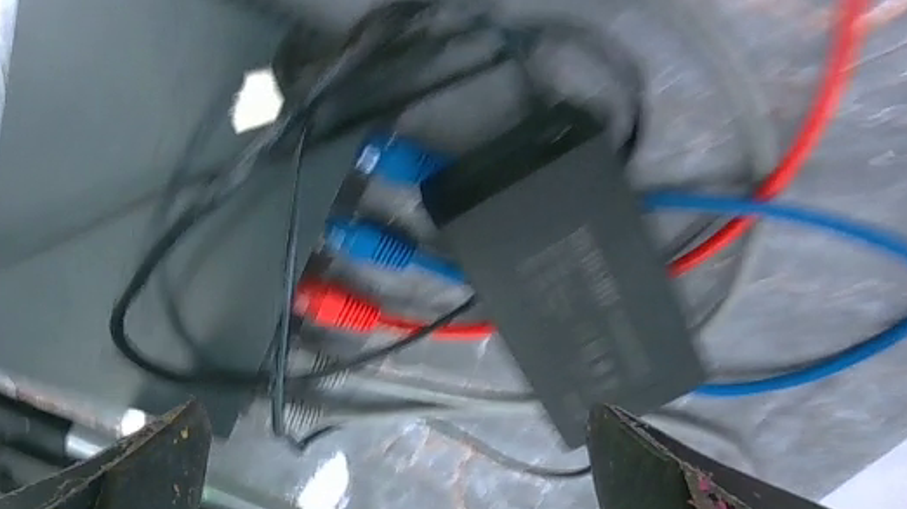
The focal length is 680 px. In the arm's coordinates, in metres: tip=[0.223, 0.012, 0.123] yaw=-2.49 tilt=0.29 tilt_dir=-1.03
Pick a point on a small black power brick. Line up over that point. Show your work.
Small black power brick: at (574, 275)
Going straight down, the gripper lands at: (387, 228)
Offset right in the picture ≈ 0.055 m
Offset up in the picture ≈ 0.001 m
Picture right, in the arm's axes = (cos(yaw), sin(yaw)) = (cos(-2.49), sin(-2.49)) = (-0.795, -0.606)
Picture up, in the arm's axes = (-sin(yaw), cos(yaw)) = (0.606, -0.795)
Move = offset right × picture right + offset up × picture up = 0.055 × (-0.795, -0.606) + 0.001 × (0.606, -0.795) = (-0.043, -0.034) m
Goal = tip + move = (0.223, 0.012) + (-0.043, -0.034) = (0.180, -0.022) m
Distance to move = √((-0.043)² + (-0.034)²) = 0.055 m
Lined up already (within 0.02 m)? 0.055 ≥ 0.02, so no
